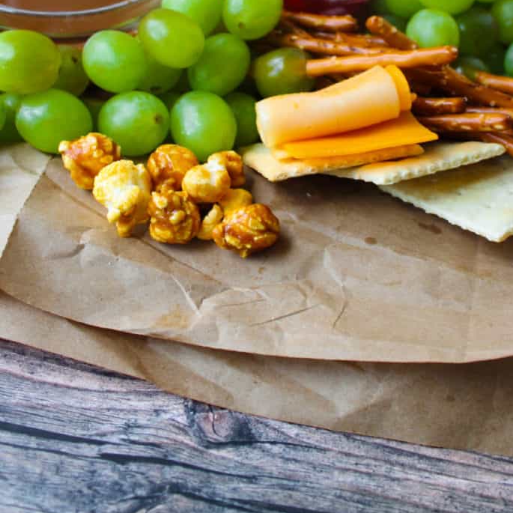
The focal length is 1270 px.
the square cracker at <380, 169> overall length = 7 cm
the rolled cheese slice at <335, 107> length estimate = 4 cm
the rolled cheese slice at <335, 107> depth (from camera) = 35 cm
